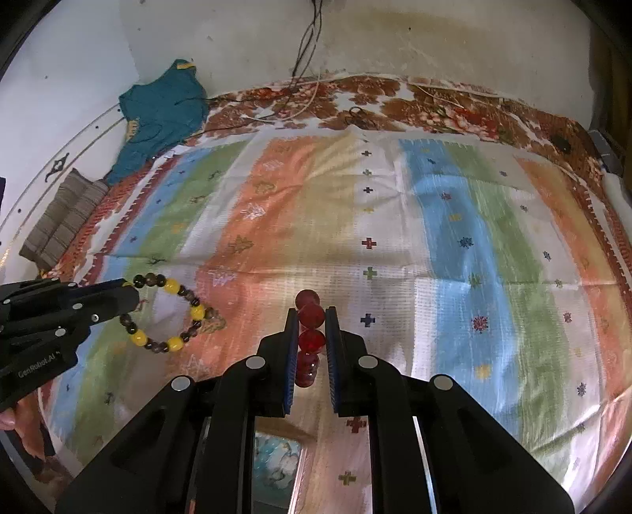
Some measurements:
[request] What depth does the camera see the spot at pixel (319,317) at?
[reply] The z-distance from the camera to the spot at pixel (319,317) is 12.1 cm.
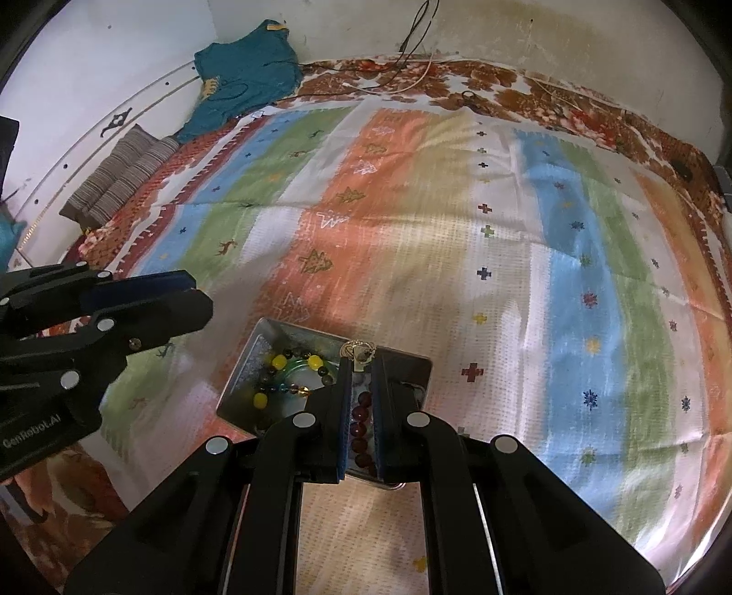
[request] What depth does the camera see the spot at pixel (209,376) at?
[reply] The z-distance from the camera to the spot at pixel (209,376) is 24.6 cm.
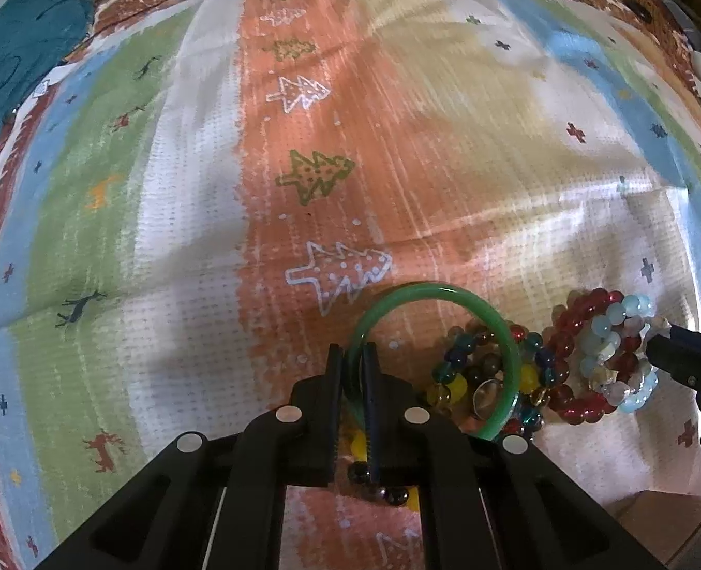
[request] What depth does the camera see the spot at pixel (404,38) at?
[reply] The z-distance from the camera to the spot at pixel (404,38) is 20.3 cm.
